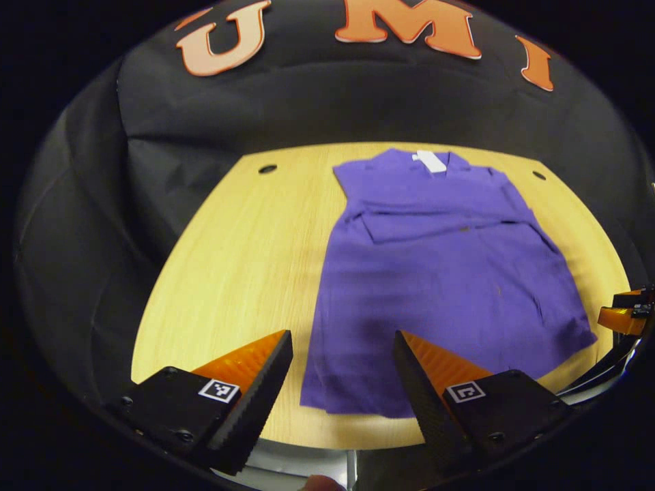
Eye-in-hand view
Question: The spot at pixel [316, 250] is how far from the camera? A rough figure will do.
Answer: About 296 mm from the camera.

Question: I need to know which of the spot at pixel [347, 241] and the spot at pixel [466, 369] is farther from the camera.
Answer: The spot at pixel [347, 241] is farther.

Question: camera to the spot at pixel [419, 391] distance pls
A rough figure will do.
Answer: The camera is 72 mm from the spot at pixel [419, 391].

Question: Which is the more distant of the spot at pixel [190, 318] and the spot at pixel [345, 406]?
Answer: The more distant is the spot at pixel [190, 318].

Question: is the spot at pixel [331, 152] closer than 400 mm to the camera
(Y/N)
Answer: N.

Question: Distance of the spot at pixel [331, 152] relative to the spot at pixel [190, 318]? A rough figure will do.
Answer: Best guess: 513 mm.

